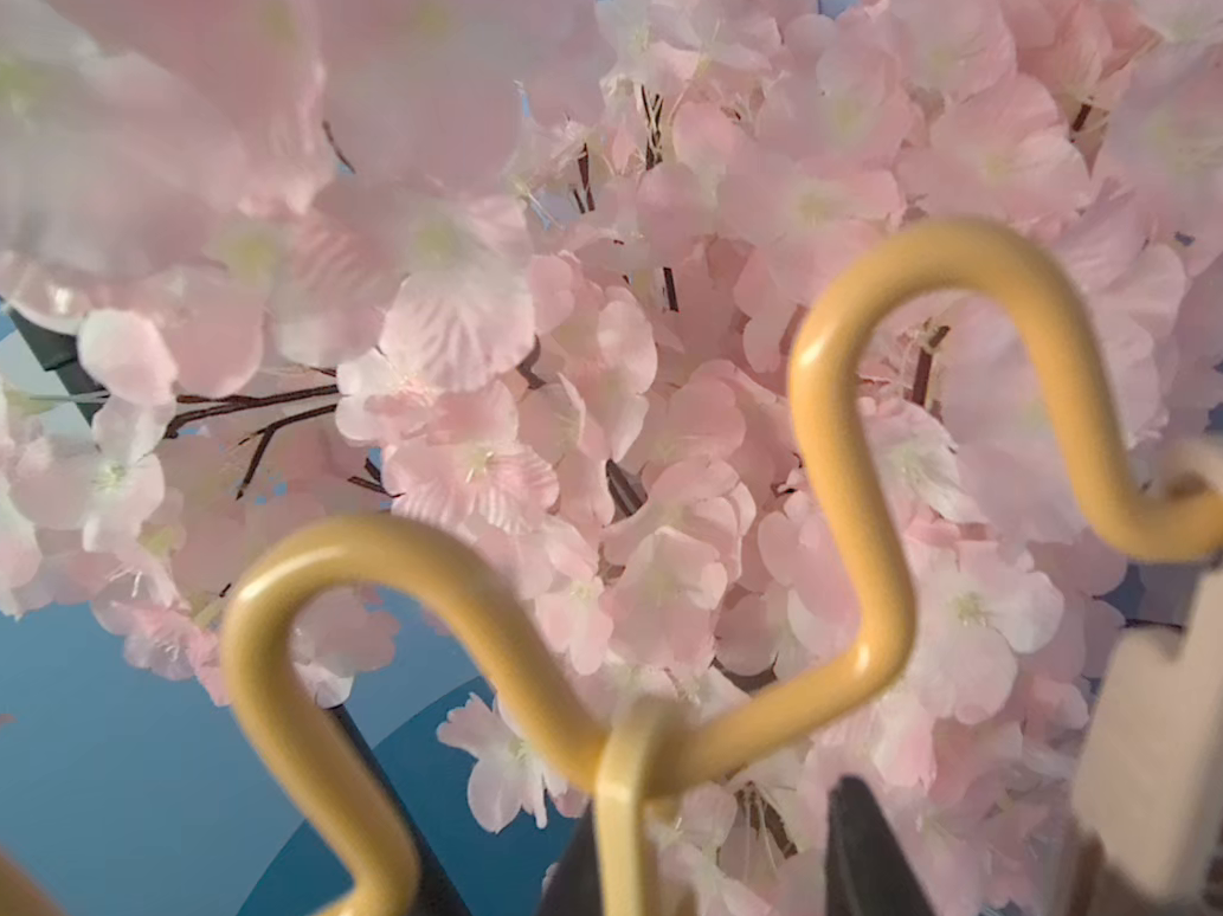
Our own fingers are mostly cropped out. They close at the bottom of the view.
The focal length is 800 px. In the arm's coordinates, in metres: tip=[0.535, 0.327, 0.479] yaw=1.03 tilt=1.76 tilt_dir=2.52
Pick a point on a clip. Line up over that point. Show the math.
Clip: at (628, 889)
Going straight down, the gripper lands at: (718, 840)
Offset right in the picture: about -0.007 m
Offset up in the picture: about -0.014 m
Picture right, in the arm's axes = (cos(yaw), sin(yaw)) = (cos(1.03), sin(1.03)) = (0.515, 0.857)
Picture up, in the arm's axes = (-sin(yaw), cos(yaw)) = (-0.857, 0.515)
Move = offset right * picture right + offset up * picture up = -0.007 * (0.515, 0.857) + (-0.014) * (-0.857, 0.515) = (0.008, -0.013) m
New position = tip + move = (0.535, 0.327) + (0.008, -0.013) = (0.543, 0.314) m
Distance to move = sqrt(0.008^2 + (-0.013)^2) = 0.015 m
Lined up already (within 0.02 m)? 0.015 < 0.02, so yes
